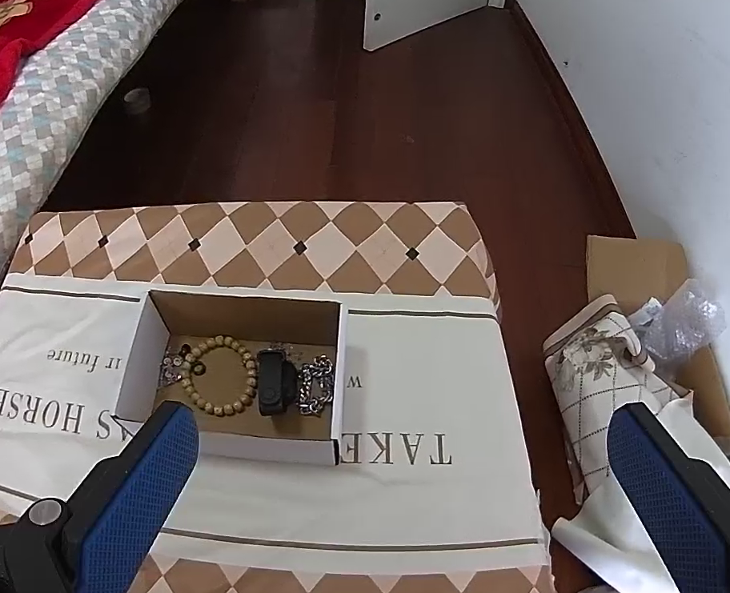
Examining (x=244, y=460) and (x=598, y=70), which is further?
(x=598, y=70)

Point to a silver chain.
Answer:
(316, 385)

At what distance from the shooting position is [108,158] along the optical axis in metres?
1.26

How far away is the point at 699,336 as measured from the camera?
2.409 feet

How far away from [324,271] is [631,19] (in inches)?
41.92

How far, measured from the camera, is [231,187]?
120.7 centimetres

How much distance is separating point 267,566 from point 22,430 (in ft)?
0.90

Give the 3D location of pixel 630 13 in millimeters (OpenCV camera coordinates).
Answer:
(660, -709, 960)

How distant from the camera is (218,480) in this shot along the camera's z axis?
387 millimetres

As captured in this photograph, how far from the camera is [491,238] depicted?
1141 mm

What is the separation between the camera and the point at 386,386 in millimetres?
443

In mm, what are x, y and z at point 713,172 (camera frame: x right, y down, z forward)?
(654, -226, 740)

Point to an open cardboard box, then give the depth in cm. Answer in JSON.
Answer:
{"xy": [138, 360], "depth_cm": 38.6}

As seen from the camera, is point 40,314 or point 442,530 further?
point 40,314

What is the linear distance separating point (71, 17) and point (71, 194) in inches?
20.66

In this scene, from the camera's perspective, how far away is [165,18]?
40.47 inches

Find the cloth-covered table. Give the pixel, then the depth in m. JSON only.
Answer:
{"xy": [420, 464], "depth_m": 0.403}

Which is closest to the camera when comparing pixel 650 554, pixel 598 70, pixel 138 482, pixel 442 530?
pixel 138 482

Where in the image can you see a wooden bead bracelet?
[222,376]

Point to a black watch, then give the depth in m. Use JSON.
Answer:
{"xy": [274, 382], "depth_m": 0.385}

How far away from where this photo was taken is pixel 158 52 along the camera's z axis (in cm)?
160.7

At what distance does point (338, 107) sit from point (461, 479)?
125.5 cm
